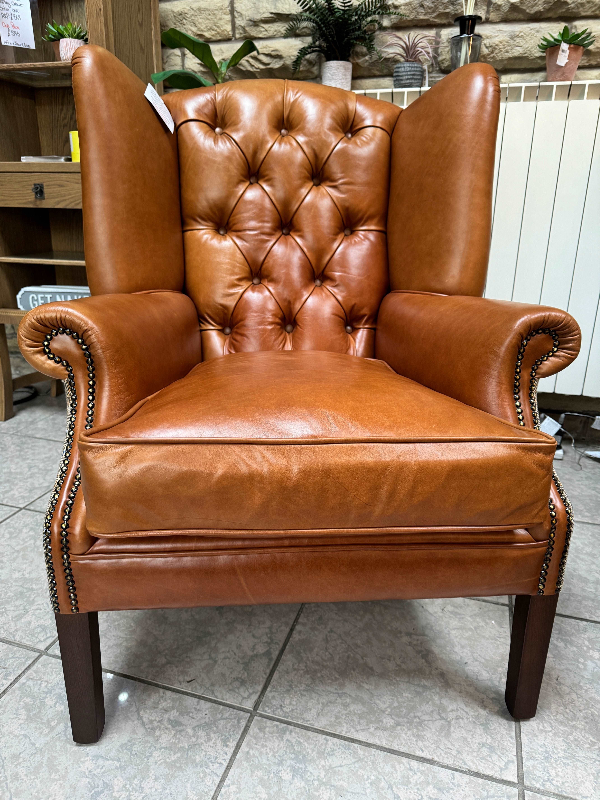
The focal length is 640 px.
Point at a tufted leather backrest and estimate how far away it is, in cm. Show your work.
Position in the image: (285, 214)
Endpoints: (270, 80), (297, 349)
Apparent size = √((297 − 270)² + (349 − 80)²) = 270 px
Actual size ≈ 54.5 cm
Depth = focal length × actual size ÷ apparent size = 640 × 54.5 ÷ 270 = 129.2 cm
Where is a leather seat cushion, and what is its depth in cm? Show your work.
Position in the image: (309, 456)
Endpoints: (82, 453), (552, 456)
Apparent size = √((552 − 82)² + (456 − 453)²) = 470 px
Actual size ≈ 54.7 cm
Depth = focal length × actual size ÷ apparent size = 640 × 54.7 ÷ 470 = 74.5 cm
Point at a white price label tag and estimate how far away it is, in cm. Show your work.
Position in the image: (159, 106)
Endpoints: (146, 86), (174, 130)
Apparent size = √((174 − 146)² + (130 − 86)²) = 52 px
Actual size ≈ 9.2 cm
Depth = focal length × actual size ÷ apparent size = 640 × 9.2 ÷ 52 = 113.2 cm
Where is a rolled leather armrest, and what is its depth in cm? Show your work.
Position in the image: (102, 389)
Endpoints: (54, 610), (131, 295)
Apparent size = √((131 − 54)² + (610 − 295)²) = 324 px
Actual size ≈ 41.4 cm
Depth = focal length × actual size ÷ apparent size = 640 × 41.4 ÷ 324 = 81.8 cm
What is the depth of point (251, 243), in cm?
130.4
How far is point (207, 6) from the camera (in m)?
1.856
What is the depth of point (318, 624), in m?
1.070
